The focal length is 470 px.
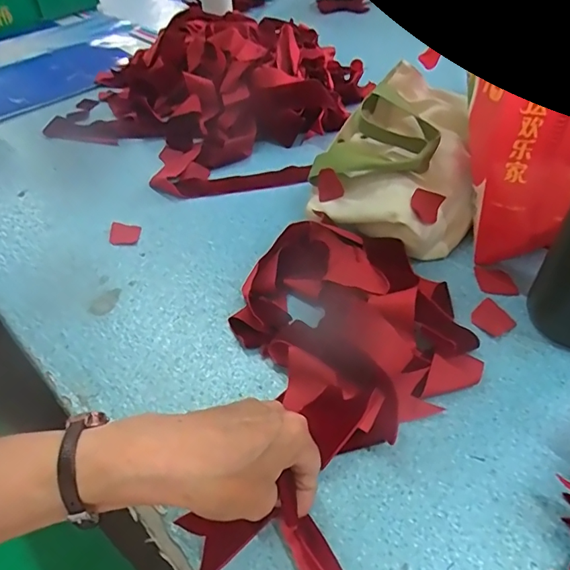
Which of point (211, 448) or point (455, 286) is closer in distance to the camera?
point (211, 448)

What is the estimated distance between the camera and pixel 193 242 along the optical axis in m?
0.520

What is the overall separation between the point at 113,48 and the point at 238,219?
641 millimetres

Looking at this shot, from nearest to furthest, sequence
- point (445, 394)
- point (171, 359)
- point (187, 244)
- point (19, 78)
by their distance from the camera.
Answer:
point (445, 394), point (171, 359), point (187, 244), point (19, 78)

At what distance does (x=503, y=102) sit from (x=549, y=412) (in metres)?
0.262

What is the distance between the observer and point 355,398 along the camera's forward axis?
0.362m

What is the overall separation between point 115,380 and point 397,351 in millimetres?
234

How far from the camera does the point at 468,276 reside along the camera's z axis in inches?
18.45

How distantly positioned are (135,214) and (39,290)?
14.2 centimetres

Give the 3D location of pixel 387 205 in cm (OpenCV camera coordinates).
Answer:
(10.3, -8.0, 47.1)

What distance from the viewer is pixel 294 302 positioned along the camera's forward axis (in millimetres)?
456

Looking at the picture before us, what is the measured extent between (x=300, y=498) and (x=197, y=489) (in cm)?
9.6

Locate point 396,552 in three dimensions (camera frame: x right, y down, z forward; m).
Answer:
(0.071, 0.169, 0.297)

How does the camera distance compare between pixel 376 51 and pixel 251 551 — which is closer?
pixel 251 551

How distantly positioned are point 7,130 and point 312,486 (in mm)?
720

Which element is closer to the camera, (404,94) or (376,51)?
(404,94)

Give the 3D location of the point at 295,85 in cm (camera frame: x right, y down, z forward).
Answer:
(1.5, -28.4, 66.8)

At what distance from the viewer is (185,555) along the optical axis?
0.978 feet

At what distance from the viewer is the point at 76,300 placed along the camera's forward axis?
46.1 centimetres

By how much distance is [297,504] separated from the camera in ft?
1.000

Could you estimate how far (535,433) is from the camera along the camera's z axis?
351mm

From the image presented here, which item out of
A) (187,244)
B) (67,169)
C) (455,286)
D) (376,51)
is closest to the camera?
(455,286)

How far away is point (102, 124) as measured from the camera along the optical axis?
2.370 ft
